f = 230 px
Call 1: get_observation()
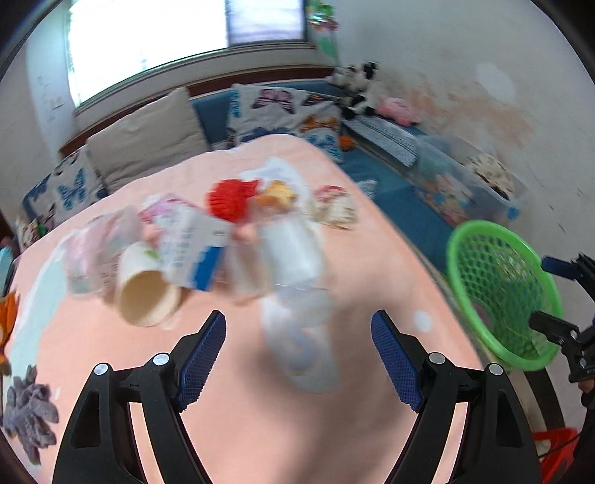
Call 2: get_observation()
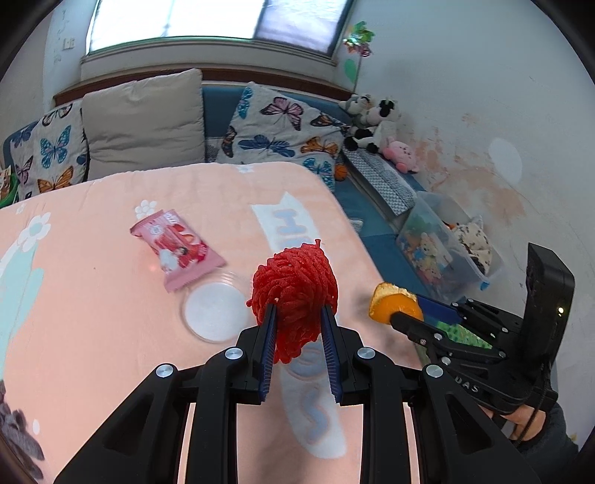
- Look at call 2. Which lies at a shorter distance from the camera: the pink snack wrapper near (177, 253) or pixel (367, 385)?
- pixel (367, 385)
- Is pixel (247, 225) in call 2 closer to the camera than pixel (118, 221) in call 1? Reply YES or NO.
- NO
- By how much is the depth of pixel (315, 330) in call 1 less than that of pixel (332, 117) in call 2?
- 857 millimeters
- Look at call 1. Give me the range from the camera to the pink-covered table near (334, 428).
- about 145 millimeters
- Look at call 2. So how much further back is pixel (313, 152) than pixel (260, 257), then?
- about 725 millimeters
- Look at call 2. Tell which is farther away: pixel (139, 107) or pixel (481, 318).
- pixel (139, 107)
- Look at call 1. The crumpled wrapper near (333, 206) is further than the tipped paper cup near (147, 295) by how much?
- about 62 millimeters
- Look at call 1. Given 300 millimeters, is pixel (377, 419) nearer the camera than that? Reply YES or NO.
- YES
